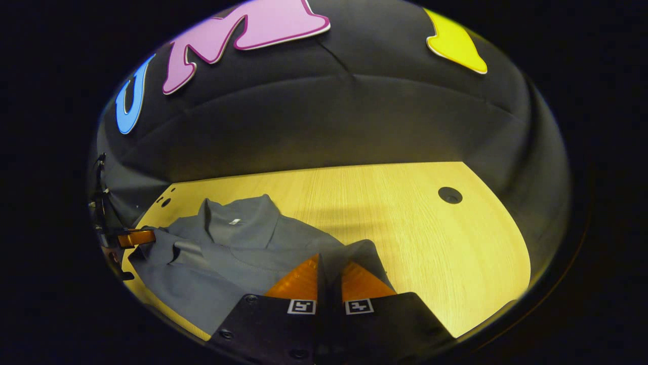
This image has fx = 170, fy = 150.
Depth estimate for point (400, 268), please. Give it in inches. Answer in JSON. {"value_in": 6.8}
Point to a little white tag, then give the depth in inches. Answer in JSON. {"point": [235, 220], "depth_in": 10.8}
